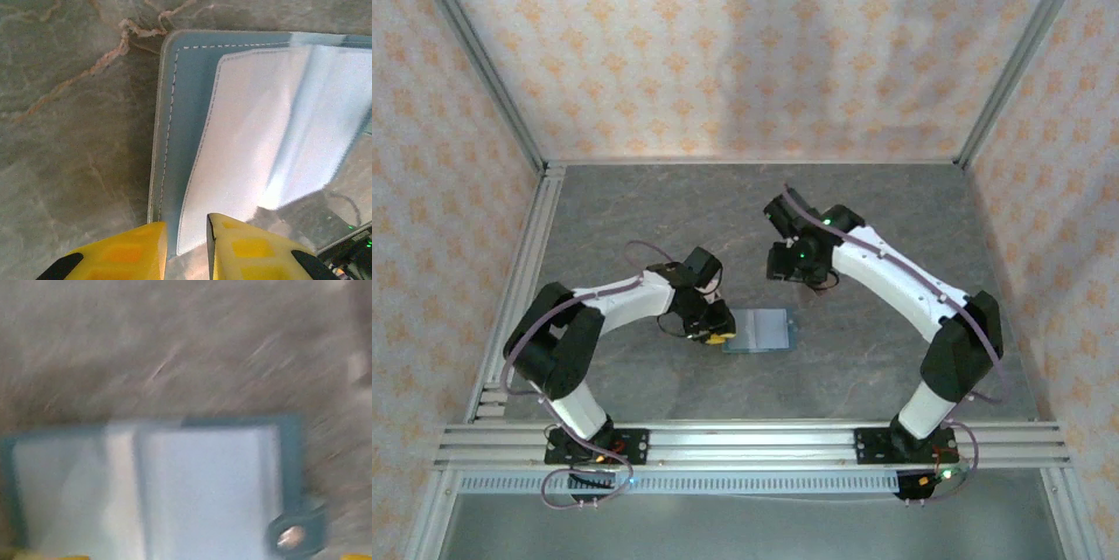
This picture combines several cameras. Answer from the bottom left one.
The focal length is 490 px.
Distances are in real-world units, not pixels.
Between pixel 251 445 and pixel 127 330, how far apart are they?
0.282 feet

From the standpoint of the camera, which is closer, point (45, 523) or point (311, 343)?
point (311, 343)

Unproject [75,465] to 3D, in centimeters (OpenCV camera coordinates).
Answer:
(-6.0, 2.5, 27.3)

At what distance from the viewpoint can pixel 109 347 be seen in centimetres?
25.5

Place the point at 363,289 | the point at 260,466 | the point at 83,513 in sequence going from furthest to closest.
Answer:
the point at 83,513 → the point at 260,466 → the point at 363,289

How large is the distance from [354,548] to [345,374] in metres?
0.089

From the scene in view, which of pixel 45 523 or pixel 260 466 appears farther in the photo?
pixel 45 523

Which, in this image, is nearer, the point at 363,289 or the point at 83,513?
the point at 363,289

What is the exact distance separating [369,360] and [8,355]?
18.9 centimetres

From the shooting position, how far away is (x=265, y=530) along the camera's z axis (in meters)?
0.247

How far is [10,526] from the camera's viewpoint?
290 mm

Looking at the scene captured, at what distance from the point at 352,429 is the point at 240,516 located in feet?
0.232

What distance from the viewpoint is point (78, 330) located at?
0.844 ft

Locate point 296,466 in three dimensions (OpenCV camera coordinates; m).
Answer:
(0.056, 0.023, 0.244)

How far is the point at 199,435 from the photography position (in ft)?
0.823

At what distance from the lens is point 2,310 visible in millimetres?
264

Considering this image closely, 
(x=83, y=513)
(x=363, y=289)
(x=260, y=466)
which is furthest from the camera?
(x=83, y=513)

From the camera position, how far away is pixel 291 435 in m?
0.242

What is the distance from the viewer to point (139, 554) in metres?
0.266

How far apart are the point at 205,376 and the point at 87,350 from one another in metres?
0.064

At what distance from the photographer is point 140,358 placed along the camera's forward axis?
0.253 meters

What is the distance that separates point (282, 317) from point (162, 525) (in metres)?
0.123

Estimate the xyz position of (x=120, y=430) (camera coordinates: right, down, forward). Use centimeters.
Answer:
(-3.5, 0.5, 26.3)
